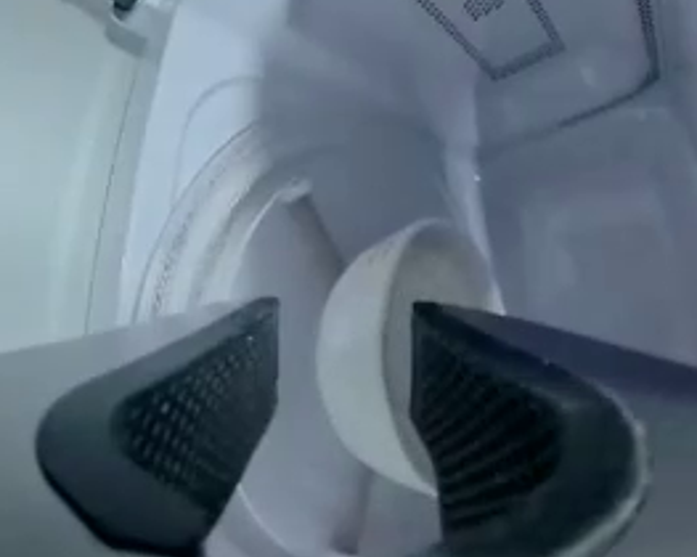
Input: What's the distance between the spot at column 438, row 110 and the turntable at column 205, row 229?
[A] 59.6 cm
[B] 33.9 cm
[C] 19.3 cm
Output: [C] 19.3 cm
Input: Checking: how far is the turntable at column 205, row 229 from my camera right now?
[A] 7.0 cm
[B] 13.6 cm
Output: [B] 13.6 cm
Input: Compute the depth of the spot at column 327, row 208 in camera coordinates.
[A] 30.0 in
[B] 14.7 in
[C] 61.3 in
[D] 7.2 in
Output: [D] 7.2 in
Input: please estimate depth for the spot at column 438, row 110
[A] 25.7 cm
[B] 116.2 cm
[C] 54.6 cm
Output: [A] 25.7 cm
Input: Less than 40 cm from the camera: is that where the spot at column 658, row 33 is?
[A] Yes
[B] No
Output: [A] Yes
